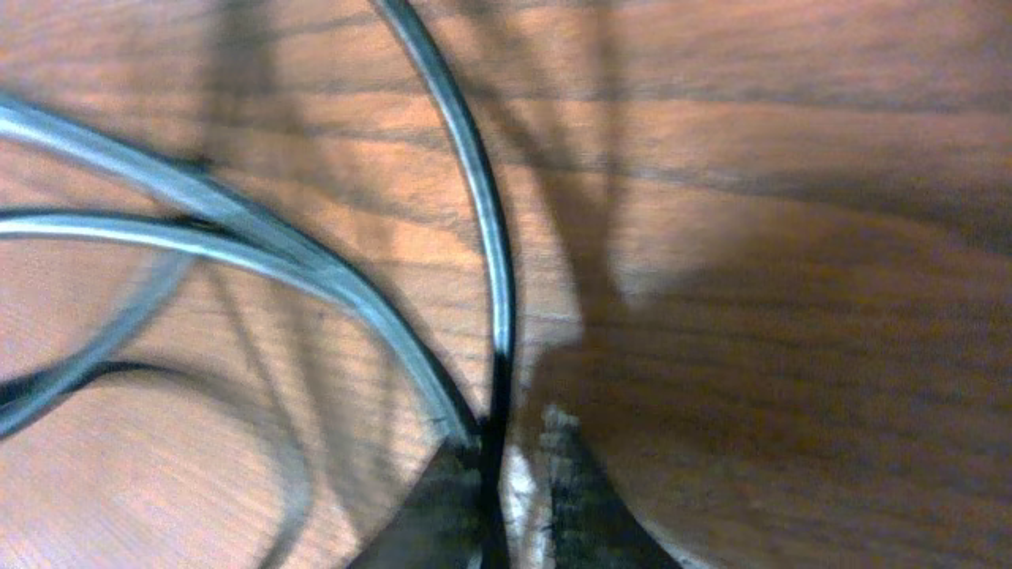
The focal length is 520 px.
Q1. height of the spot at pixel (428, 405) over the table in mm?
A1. About 0 mm.

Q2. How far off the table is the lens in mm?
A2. About 94 mm.

